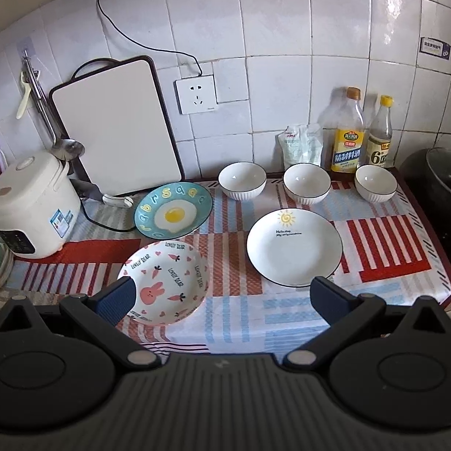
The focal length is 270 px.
* **the plain white plate near (293, 245) physical width:** 20 centimeters
* **distance between the white rabbit-and-carrot ceramic plate near (169, 272) and the plain white plate near (293, 245):** 27 centimeters
* **camera range to the plain white plate near (293, 245):** 57 centimeters
